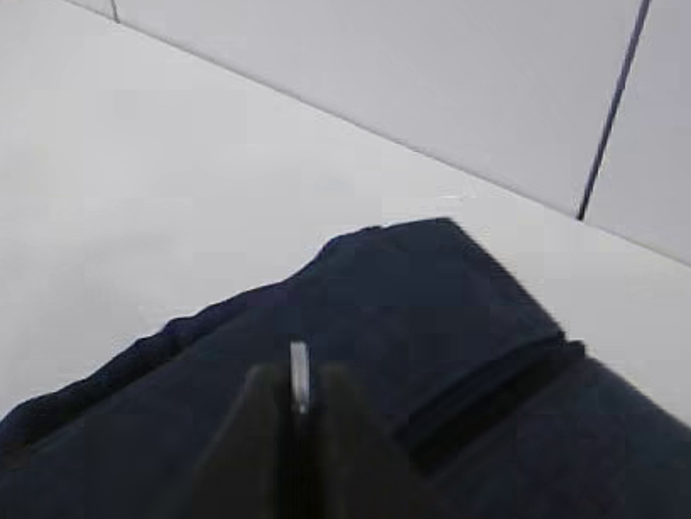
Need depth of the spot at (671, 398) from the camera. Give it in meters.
0.420 m.
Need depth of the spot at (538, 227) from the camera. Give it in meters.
0.505 m.
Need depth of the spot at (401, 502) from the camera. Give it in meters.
0.084 m.
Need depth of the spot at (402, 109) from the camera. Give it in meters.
0.539 m.
